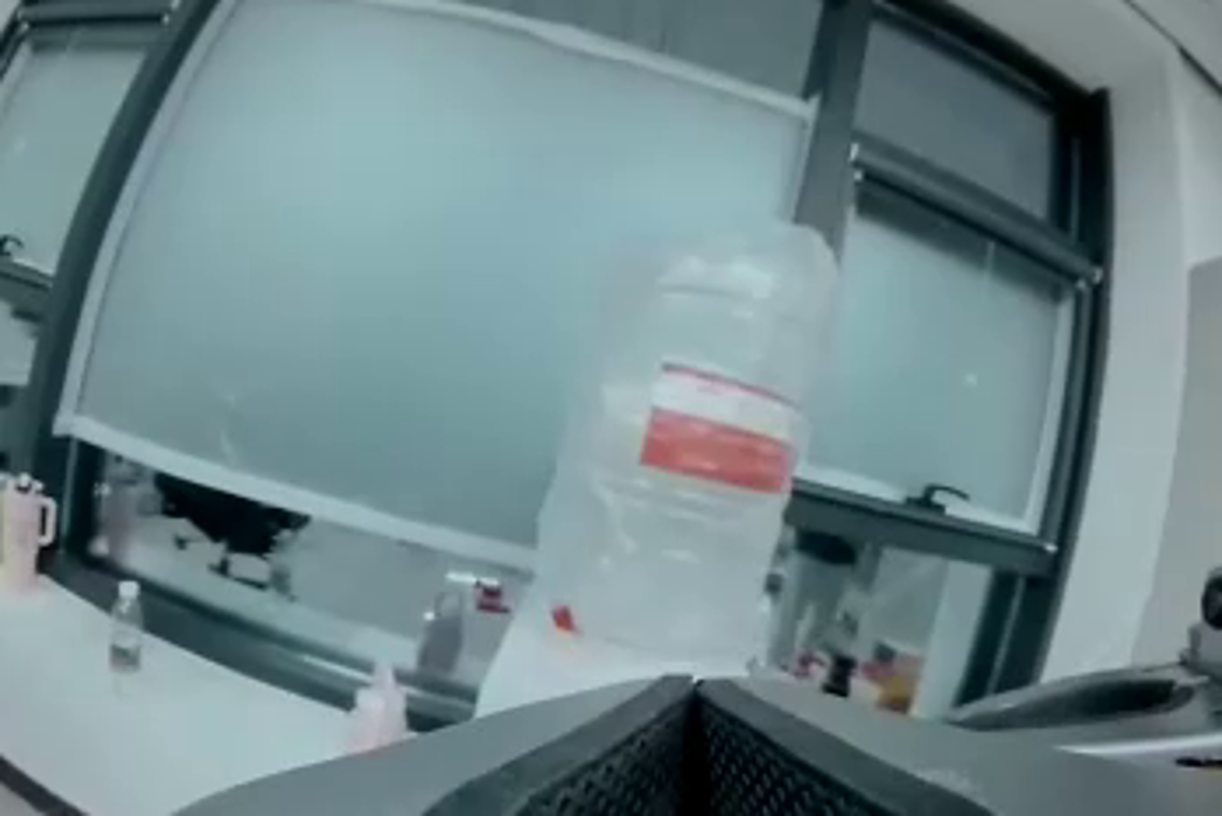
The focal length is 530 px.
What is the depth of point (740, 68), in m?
1.19
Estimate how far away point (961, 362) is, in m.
1.23
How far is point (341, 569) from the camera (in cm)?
109.3
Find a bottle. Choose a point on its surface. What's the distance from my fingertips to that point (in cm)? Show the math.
Where the fingertips would meet: at (717, 661), depth ≈ 11.0 cm
Bottle: at (663, 513), depth ≈ 48.7 cm
Forward = object depth − fingertip depth = 48.7 − 11.0 = 37.7 cm
Right of the fingertips ≈ -2.4 cm
Down from the fingertips ≈ 3.5 cm
Distance = √(forward² + right² + down²) = √(37.7² + (-2.4)² + 3.5²) = 37.9 cm
